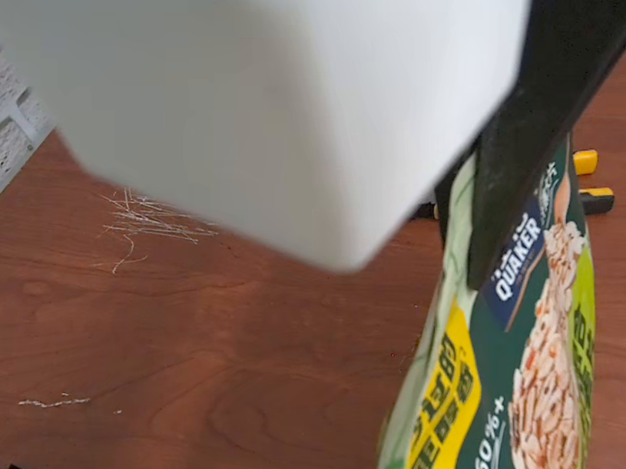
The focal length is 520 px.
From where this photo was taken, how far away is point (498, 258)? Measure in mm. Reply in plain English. The estimated depth of point (498, 258) from the camera is 130 millimetres.
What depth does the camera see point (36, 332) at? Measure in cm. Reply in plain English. From where the picture was taken, point (36, 332) is about 41.3 centimetres away.
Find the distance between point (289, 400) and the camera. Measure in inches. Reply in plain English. The camera is separated from point (289, 400) by 12.7 inches.
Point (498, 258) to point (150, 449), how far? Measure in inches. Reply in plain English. As the crow flies, point (498, 258) to point (150, 449) is 10.8 inches.
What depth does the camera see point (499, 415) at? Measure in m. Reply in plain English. The distance between the lens and point (499, 415) is 0.139 metres.
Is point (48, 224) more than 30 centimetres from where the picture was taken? Yes
